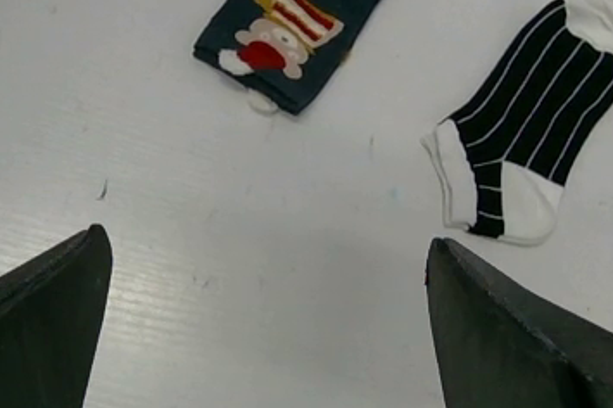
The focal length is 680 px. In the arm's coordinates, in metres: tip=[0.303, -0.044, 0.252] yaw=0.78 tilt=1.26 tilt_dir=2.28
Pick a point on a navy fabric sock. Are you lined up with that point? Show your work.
Navy fabric sock: pixel (294, 14)
Where the gripper would land, going straight down: (186, 356)
Error right in the image: about 0.053 m
Error up in the image: about 0.212 m
Image right, in the arm's axes = (cos(yaw), sin(yaw)) = (cos(0.78), sin(0.78)) = (0.711, 0.703)
Image up, in the arm's axes = (-sin(yaw), cos(yaw)) = (-0.703, 0.711)
Move = error right * image right + error up * image up = 0.053 * (0.711, 0.703) + 0.212 * (-0.703, 0.711) = (-0.111, 0.188) m
Goal = tip + move = (0.303, -0.044) + (-0.111, 0.188) = (0.192, 0.144) m
Distance to move = sqrt((-0.111)^2 + 0.188^2) = 0.218 m
Lined up (within 0.02 m)? 0.218 >= 0.02, so no
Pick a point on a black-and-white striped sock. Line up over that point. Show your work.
Black-and-white striped sock: pixel (501, 153)
Where the gripper would land, going straight down: (186, 356)
Error right in the image: about 0.192 m
Error up in the image: about 0.131 m
Image right, in the arm's axes = (cos(yaw), sin(yaw)) = (cos(0.78), sin(0.78)) = (0.711, 0.703)
Image up, in the arm's axes = (-sin(yaw), cos(yaw)) = (-0.703, 0.711)
Move = error right * image right + error up * image up = 0.192 * (0.711, 0.703) + 0.131 * (-0.703, 0.711) = (0.044, 0.228) m
Goal = tip + move = (0.303, -0.044) + (0.044, 0.228) = (0.347, 0.184) m
Distance to move = sqrt(0.044^2 + 0.228^2) = 0.232 m
Already lined up (within 0.02 m)? 0.232 >= 0.02, so no
